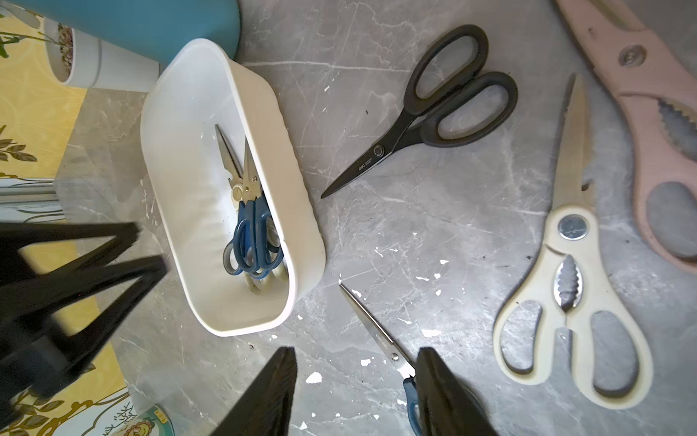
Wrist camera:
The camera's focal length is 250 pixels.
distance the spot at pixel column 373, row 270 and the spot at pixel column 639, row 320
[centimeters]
17.8 centimeters
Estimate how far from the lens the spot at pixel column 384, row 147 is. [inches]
8.4 inches
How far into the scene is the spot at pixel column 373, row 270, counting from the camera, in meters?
0.240 meters
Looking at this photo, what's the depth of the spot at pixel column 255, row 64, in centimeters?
27.5 centimeters
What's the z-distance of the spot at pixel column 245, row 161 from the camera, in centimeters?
29.4 centimeters
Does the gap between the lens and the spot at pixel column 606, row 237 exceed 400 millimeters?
No
